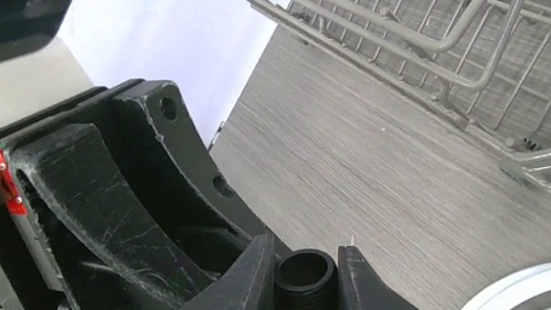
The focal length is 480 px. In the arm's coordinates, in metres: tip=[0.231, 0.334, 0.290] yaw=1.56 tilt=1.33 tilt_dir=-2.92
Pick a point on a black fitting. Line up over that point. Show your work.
Black fitting: at (306, 277)
Where the gripper would land: (306, 255)
Offset right in the picture: about 0.003 m
Offset up in the picture: about -0.008 m
Picture right, in the arm's axes = (cos(yaw), sin(yaw)) = (cos(1.56), sin(1.56)) = (0.011, 1.000)
Picture up, in the arm's axes = (-sin(yaw), cos(yaw)) = (-1.000, 0.011)
Move = offset right * picture right + offset up * picture up = 0.003 * (0.011, 1.000) + (-0.008) * (-1.000, 0.011) = (0.008, 0.003) m
New position = tip + move = (0.231, 0.334) + (0.008, 0.003) = (0.239, 0.337) m
Length of the move = sqrt(0.008^2 + 0.003^2) = 0.009 m
Lined up before moving (within 0.02 m)? 0.009 < 0.02, so yes
